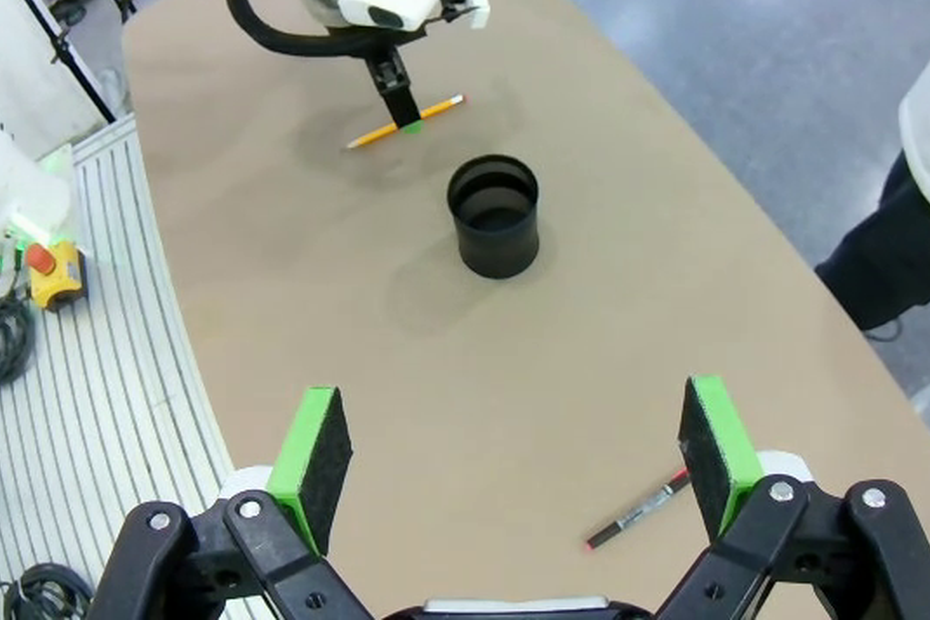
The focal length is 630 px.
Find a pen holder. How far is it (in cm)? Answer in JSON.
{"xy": [494, 190], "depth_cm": 61.1}
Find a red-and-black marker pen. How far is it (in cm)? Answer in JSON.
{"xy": [591, 542], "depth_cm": 48.9}
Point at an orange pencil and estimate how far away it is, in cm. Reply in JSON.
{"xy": [371, 138], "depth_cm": 71.5}
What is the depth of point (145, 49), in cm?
83.7
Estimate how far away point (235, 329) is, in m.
0.61
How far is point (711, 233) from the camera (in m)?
0.63
